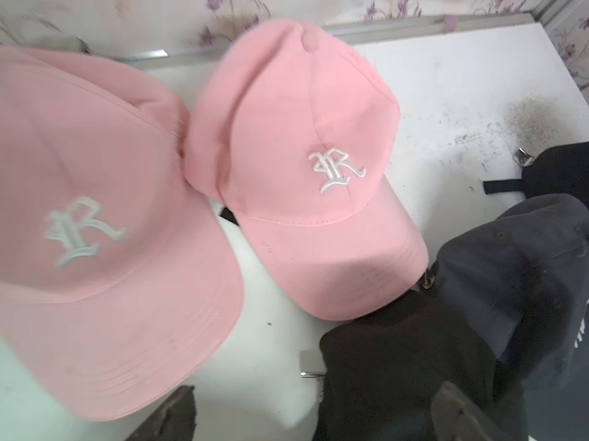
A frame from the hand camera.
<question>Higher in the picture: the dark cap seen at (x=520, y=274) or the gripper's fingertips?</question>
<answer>The dark cap seen at (x=520, y=274)</answer>
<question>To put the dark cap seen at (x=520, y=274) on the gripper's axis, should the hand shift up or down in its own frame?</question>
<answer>Down</answer>
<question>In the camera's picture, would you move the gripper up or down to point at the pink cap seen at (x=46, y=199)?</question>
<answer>Up</answer>
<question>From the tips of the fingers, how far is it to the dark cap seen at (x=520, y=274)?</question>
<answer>8.8 inches</answer>
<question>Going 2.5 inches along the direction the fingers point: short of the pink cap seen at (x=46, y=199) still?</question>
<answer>Yep</answer>
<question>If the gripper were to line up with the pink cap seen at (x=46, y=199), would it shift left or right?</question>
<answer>Left</answer>
